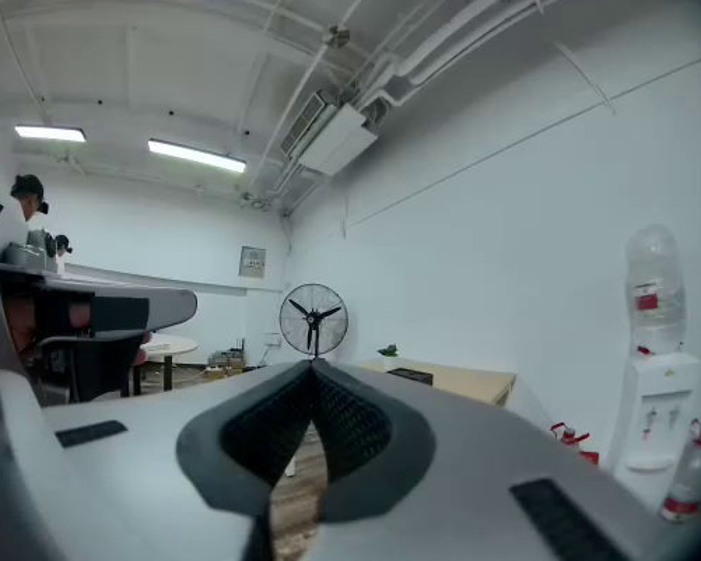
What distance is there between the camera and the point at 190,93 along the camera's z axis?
1340 mm

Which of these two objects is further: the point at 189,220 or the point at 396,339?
the point at 189,220

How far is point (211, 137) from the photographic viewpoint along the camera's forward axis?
2031 millimetres

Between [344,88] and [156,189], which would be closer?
[344,88]

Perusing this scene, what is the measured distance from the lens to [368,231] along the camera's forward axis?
2166 mm

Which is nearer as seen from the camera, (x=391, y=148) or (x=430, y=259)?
(x=430, y=259)

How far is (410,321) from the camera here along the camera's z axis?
1704 millimetres

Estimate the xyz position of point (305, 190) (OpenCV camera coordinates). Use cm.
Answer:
(-72.2, -148.6, 324.2)

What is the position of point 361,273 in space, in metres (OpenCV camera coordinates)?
(0.117, -0.070, 2.197)

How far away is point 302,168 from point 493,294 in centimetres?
268.2

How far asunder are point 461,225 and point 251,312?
10.587 ft

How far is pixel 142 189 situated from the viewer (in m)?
2.208

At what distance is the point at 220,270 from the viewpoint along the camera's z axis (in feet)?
9.888

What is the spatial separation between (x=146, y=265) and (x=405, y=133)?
3879mm

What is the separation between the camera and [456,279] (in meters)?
1.428

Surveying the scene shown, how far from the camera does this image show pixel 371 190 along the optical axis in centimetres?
217.7

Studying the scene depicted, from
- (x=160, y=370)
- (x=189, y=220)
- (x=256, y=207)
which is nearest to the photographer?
(x=160, y=370)

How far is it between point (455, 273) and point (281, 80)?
2.404 meters

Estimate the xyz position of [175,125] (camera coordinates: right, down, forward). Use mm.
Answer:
(-2155, -1935, 1667)

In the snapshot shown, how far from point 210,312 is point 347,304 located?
2.250 metres

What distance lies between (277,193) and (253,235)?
88.4 cm

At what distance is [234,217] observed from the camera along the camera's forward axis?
3.203m

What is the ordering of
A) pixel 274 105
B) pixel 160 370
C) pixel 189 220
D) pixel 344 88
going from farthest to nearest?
pixel 189 220 → pixel 160 370 → pixel 274 105 → pixel 344 88
